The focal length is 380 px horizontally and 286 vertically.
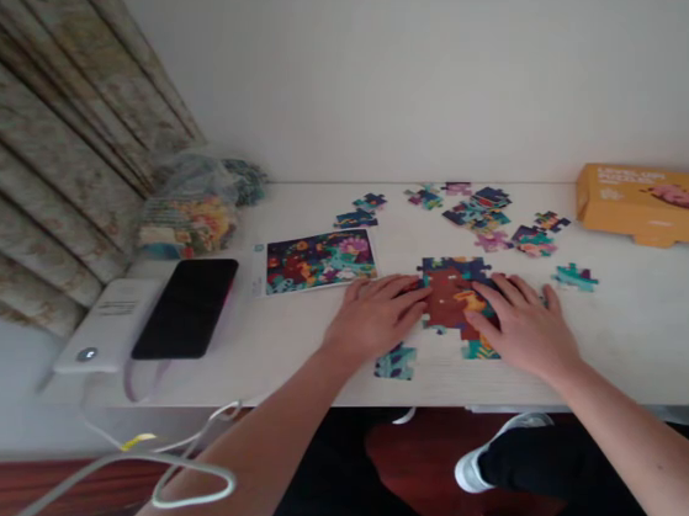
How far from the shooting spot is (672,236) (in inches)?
19.28

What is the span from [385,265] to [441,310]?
12.0cm

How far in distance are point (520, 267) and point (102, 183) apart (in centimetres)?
56.8

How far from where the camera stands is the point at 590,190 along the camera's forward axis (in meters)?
0.52

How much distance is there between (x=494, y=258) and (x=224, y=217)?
41.0 centimetres

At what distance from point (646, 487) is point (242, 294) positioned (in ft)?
1.65

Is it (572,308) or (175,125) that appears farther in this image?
(175,125)

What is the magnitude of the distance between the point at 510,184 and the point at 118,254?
0.62m

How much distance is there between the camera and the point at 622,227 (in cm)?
51.1

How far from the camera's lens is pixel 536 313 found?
0.44 m

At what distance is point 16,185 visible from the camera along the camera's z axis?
16.46 inches

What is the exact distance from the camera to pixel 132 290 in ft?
1.89

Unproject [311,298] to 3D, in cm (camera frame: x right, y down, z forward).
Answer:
(-3.9, 7.0, 56.3)

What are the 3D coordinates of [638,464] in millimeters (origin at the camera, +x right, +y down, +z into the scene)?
(243, 226, 305)

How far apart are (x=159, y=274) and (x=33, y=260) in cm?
13.9

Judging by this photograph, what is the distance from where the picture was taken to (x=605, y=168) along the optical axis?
542 millimetres

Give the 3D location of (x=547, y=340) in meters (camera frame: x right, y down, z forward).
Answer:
(0.223, 0.120, 0.403)

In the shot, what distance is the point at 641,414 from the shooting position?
0.33 meters

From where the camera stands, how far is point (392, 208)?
63.2cm
